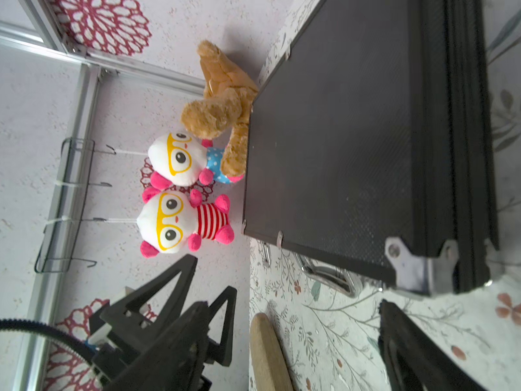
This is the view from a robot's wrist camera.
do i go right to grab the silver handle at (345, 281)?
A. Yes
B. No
A

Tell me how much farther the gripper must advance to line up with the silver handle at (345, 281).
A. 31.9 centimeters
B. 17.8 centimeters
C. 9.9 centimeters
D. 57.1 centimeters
C

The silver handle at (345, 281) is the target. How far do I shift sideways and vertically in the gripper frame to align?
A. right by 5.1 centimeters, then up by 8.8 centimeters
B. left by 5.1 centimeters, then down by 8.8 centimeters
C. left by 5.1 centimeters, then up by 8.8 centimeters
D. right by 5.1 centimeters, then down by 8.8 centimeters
D

